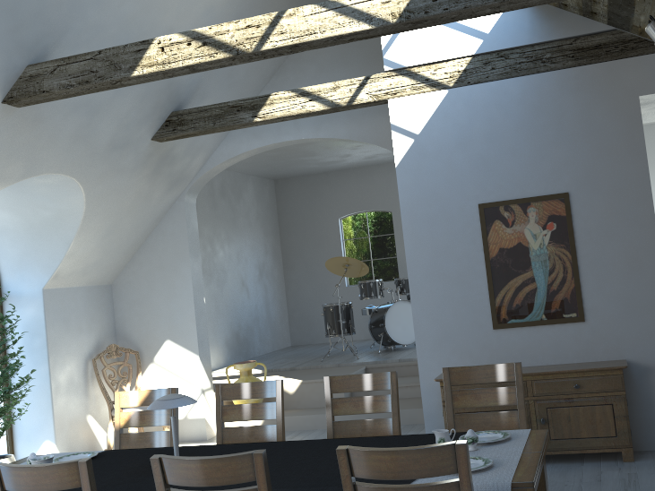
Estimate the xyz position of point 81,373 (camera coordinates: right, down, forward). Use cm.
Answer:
(-258, 134, 852)

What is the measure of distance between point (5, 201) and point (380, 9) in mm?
4463

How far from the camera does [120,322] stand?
9.16 m

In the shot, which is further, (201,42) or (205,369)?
(205,369)

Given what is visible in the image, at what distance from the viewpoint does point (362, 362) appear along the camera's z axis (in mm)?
10094

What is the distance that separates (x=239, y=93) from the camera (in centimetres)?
828

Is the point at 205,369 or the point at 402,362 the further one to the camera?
the point at 402,362

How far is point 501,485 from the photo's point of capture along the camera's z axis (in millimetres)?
3076

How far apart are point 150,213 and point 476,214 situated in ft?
12.4

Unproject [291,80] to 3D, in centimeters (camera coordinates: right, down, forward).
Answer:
(-38, -177, 850)

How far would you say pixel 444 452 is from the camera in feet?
8.84

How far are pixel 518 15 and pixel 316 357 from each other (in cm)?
622

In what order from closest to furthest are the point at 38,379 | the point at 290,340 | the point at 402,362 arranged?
the point at 38,379 → the point at 402,362 → the point at 290,340

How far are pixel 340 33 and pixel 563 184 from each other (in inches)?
97.3

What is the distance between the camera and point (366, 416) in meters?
8.48

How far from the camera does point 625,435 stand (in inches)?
232

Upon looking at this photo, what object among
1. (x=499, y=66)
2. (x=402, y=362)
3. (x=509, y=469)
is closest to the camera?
(x=509, y=469)

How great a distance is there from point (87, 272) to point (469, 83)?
4.52 m

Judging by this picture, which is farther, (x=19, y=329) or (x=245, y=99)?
(x=19, y=329)

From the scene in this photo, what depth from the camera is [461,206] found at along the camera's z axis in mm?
6624

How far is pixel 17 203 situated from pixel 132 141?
1.29 m

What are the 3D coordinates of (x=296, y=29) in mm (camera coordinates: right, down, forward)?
(-198, -1371, 5011)

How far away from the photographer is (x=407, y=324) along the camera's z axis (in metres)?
11.0
